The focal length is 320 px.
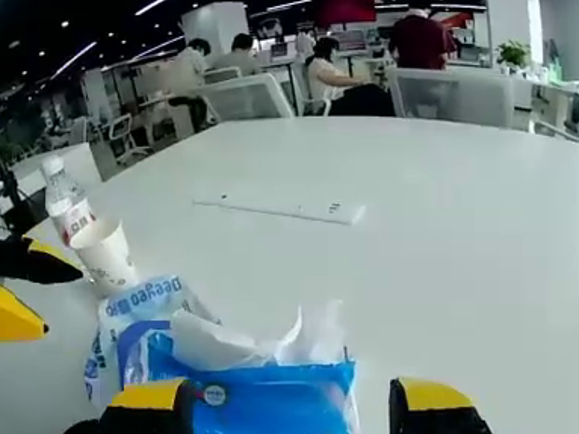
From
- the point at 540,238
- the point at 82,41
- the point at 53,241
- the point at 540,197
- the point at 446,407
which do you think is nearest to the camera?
the point at 446,407

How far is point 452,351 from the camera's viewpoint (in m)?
0.218

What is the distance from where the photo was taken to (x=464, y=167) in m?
0.527

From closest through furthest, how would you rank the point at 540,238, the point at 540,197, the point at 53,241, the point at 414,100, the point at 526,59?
the point at 540,238, the point at 540,197, the point at 53,241, the point at 414,100, the point at 526,59

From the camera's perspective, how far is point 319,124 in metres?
0.914

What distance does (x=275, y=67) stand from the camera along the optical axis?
3482mm

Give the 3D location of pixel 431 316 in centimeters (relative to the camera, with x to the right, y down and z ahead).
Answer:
(12.8, 8.7, 25.6)

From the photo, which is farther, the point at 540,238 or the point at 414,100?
the point at 414,100

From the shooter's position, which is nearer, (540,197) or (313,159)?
(540,197)

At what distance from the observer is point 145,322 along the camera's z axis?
27.7 cm

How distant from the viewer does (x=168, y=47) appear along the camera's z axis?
5134 millimetres

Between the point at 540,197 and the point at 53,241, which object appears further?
the point at 53,241

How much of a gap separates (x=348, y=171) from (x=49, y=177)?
48.1 cm

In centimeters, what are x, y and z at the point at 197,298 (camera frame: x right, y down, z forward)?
(-9.2, 8.1, 30.1)

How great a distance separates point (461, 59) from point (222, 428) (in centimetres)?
524.5

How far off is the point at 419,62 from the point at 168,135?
3535 millimetres

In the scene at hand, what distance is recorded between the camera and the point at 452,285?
11.19 inches

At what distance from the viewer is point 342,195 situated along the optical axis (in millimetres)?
485

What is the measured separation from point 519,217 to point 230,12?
583.6cm

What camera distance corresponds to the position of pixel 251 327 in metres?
0.280

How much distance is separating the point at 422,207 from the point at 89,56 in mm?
6411

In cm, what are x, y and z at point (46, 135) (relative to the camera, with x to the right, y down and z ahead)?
(-422.9, -152.8, 425.8)

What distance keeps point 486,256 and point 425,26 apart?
2663 mm
